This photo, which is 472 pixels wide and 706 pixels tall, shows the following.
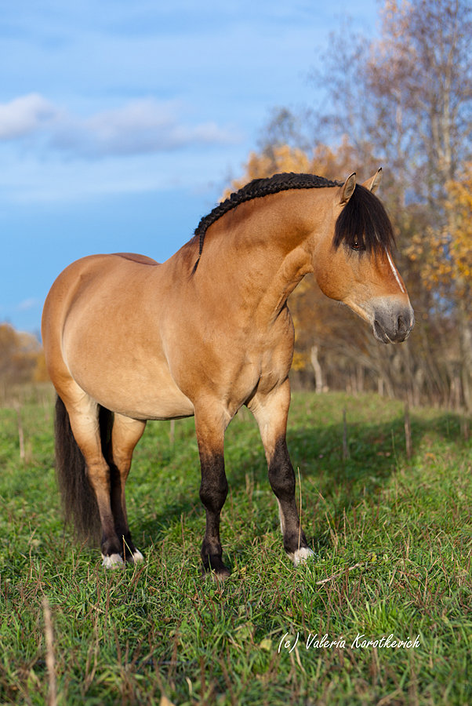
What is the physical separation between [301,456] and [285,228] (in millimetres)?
4042

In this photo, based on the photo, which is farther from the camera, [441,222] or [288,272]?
[441,222]

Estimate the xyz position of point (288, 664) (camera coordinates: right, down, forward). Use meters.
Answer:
(0.22, 1.29, 2.29)

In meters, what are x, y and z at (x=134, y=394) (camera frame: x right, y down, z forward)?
(-0.78, 0.32, 4.24)

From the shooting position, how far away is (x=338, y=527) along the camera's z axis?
4.27m

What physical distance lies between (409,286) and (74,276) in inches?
661

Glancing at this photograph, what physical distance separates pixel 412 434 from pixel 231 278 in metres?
4.77

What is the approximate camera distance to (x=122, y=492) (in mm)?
4922

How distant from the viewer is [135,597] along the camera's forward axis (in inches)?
125

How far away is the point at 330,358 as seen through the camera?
2477 cm

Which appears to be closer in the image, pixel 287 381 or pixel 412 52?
pixel 287 381

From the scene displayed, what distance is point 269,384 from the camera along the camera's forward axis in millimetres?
3781

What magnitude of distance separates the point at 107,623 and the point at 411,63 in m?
20.5

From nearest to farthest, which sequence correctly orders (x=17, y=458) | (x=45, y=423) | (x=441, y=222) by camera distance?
(x=17, y=458)
(x=45, y=423)
(x=441, y=222)

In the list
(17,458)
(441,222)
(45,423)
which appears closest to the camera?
(17,458)

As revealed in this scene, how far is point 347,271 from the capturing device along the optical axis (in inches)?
125

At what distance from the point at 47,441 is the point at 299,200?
6964 mm

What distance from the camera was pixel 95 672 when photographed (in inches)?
88.0

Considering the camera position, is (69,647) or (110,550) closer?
(69,647)

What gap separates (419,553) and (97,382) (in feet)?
8.82

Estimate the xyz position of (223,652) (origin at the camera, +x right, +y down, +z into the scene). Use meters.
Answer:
(-0.06, 1.33, 2.45)

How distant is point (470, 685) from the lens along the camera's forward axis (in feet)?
6.70

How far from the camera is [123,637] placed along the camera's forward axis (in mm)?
2570
